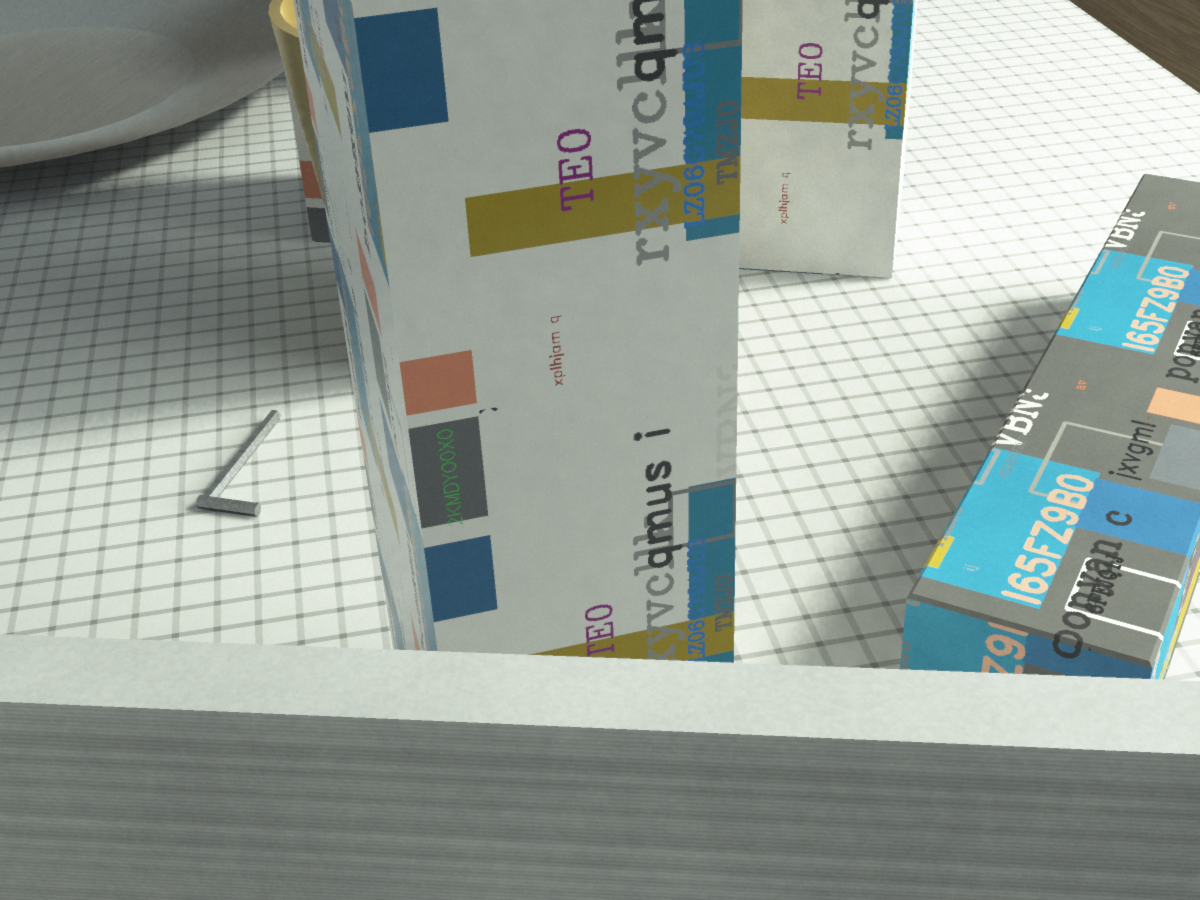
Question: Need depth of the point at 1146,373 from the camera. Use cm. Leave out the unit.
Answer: 35

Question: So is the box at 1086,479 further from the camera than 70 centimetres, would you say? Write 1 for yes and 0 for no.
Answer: 0

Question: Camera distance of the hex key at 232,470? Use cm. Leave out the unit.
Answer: 39

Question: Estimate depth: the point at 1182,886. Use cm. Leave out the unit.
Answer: 15

